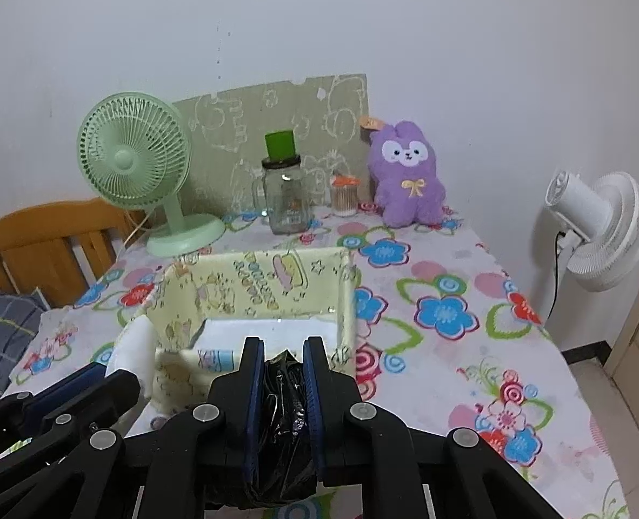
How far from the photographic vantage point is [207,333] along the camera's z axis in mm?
377

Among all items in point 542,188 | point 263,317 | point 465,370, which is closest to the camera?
point 465,370

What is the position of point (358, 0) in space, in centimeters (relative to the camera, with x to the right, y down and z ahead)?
(9.7, -52.6, 52.4)

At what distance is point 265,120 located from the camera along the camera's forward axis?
656mm

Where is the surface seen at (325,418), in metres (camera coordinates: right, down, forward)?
(0.002, 0.040, 0.077)

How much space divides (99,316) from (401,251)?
49.5cm

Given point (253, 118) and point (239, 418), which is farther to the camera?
point (253, 118)

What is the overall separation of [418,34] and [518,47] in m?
0.25

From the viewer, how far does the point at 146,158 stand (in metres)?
0.47

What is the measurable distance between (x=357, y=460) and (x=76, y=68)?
925 millimetres

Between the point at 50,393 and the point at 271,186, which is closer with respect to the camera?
the point at 50,393

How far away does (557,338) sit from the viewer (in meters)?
0.98

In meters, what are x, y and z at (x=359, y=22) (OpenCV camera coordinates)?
(0.096, -0.480, 0.549)

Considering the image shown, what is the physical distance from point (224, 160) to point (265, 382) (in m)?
0.67

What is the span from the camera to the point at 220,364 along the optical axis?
0.23 m

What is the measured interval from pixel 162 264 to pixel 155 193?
13.7 centimetres

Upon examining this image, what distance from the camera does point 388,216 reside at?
23.74 inches

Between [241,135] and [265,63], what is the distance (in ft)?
0.55

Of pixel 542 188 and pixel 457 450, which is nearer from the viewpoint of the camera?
pixel 457 450

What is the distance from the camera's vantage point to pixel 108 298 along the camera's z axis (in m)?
0.48

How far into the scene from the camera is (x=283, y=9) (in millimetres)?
535

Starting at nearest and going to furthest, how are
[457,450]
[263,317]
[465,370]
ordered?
1. [457,450]
2. [465,370]
3. [263,317]

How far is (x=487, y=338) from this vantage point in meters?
0.34
